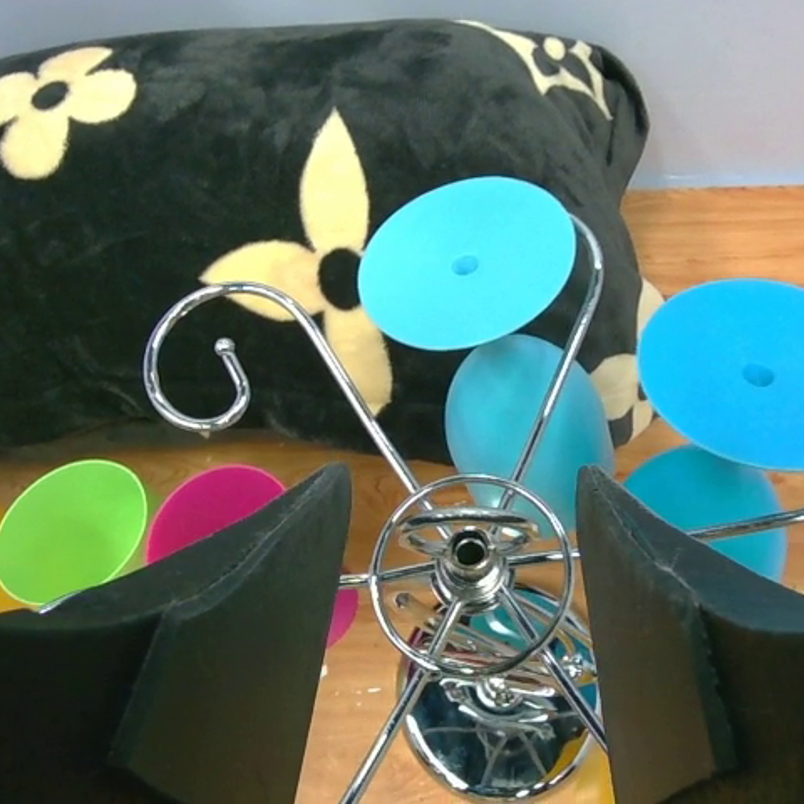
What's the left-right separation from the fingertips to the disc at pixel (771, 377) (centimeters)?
I'd say 9.0 cm to the right.
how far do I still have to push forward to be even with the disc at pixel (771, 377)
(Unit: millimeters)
48 mm along the approach axis.
